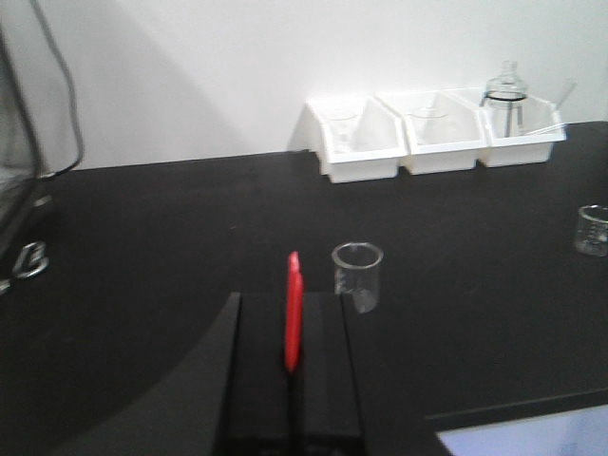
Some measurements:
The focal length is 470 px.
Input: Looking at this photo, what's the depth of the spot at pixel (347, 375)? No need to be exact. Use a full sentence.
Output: From the look of it, the spot at pixel (347, 375) is 9 cm from the camera.
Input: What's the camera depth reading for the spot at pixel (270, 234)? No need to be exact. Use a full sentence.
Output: From the look of it, the spot at pixel (270, 234) is 75 cm from the camera.
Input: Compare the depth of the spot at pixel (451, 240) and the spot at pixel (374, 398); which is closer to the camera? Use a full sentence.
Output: When the spot at pixel (451, 240) and the spot at pixel (374, 398) are compared by distance to the camera, the closer is the spot at pixel (374, 398).
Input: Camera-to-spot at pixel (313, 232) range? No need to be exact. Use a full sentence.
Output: The spot at pixel (313, 232) sits 75 cm from the camera.
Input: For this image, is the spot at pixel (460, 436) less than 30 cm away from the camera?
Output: No.
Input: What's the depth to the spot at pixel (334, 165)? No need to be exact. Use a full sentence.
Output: The spot at pixel (334, 165) lies at roughly 89 cm from the camera.
